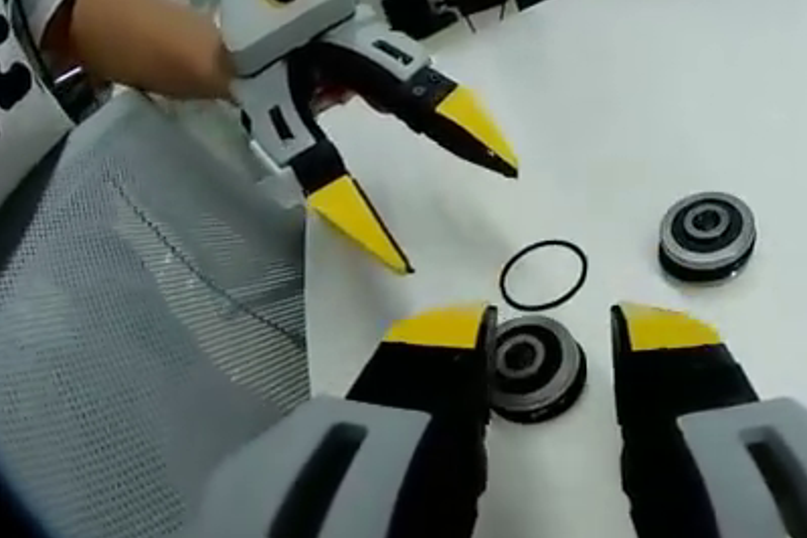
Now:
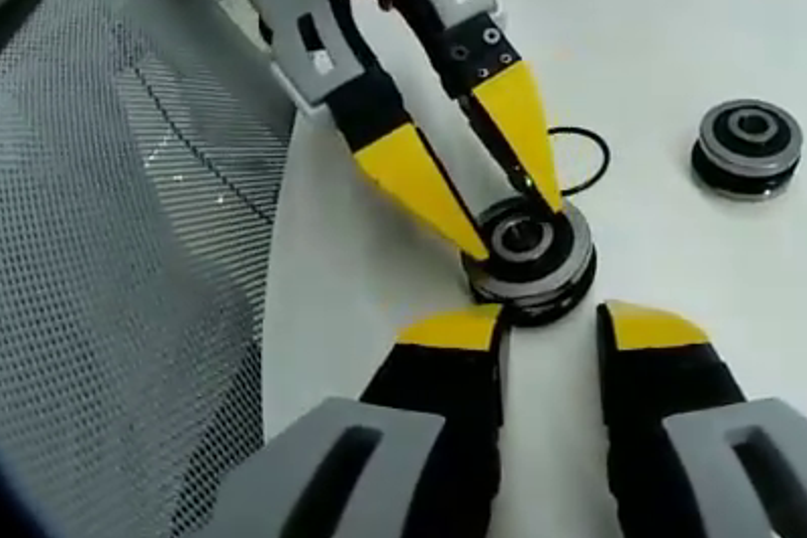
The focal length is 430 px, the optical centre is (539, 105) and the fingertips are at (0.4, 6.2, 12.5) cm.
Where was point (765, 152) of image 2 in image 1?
[721, 244]
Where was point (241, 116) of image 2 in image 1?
[254, 252]
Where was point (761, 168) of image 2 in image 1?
[720, 260]
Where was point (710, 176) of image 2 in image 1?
[677, 272]
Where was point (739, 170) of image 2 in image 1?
[700, 266]
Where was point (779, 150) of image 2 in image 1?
[734, 239]
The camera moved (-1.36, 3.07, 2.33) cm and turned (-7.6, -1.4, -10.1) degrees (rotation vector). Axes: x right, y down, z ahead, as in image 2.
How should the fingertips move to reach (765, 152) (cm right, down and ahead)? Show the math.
Match in image 1: (721, 244)
Lens distortion: too large to triangulate
Depth by eye ≈ 14.1 cm
Right of the camera ≈ 8.3 cm
Down from the camera ≈ 1.7 cm
From the fingertips = (right, down, depth) − fingertips = (8.3, 1.7, 14.1) − (0.4, 6.2, 12.5) = (7.9, -4.5, 1.6) cm
Between the fingers? no
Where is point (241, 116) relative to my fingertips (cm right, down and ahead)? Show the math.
Match in image 1: (254, 252)
Lens distortion: too large to triangulate
Depth by eye ≈ 23.1 cm
Right of the camera ≈ -19.4 cm
Down from the camera ≈ 0.7 cm
From the fingertips = (right, down, depth) − fingertips = (-19.4, 0.7, 23.1) − (0.4, 6.2, 12.5) = (-19.8, -5.5, 10.6) cm
Between the fingers? no
